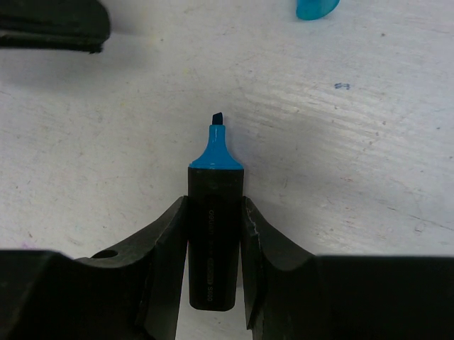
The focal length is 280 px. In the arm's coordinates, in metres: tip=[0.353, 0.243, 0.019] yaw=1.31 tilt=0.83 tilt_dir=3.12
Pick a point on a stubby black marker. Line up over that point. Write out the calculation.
Stubby black marker: pixel (215, 180)
Spot straight below the gripper: (215, 205)
Error right in the image ≈ 0.004 m
Error up in the image ≈ 0.015 m
Image right, in the arm's axes = (cos(yaw), sin(yaw)) = (cos(1.31), sin(1.31)) = (0.258, 0.966)
Image up, in the arm's axes = (-sin(yaw), cos(yaw)) = (-0.966, 0.258)
Move = error right × image right + error up × image up = 0.004 × (0.258, 0.966) + 0.015 × (-0.966, 0.258) = (-0.013, 0.008) m
Goal = tip + move = (0.353, 0.243) + (-0.013, 0.008) = (0.340, 0.251) m
Distance to move = √((-0.013)² + 0.008²) = 0.015 m
Lined up already (within 0.02 m)? 0.015 < 0.02, so yes
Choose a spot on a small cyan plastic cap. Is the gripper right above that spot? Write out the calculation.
Small cyan plastic cap: pixel (309, 10)
Spot straight below the gripper: (215, 205)
Error right in the image ≈ 0.046 m
Error up in the image ≈ 0.094 m
Image right, in the arm's axes = (cos(yaw), sin(yaw)) = (cos(1.31), sin(1.31)) = (0.258, 0.966)
Image up, in the arm's axes = (-sin(yaw), cos(yaw)) = (-0.966, 0.258)
Move = error right × image right + error up × image up = 0.046 × (0.258, 0.966) + 0.094 × (-0.966, 0.258) = (-0.079, 0.069) m
Goal = tip + move = (0.353, 0.243) + (-0.079, 0.069) = (0.274, 0.312) m
Distance to move = √((-0.079)² + 0.069²) = 0.105 m
Lined up (within 0.02 m)? 0.105 ≥ 0.02, so no
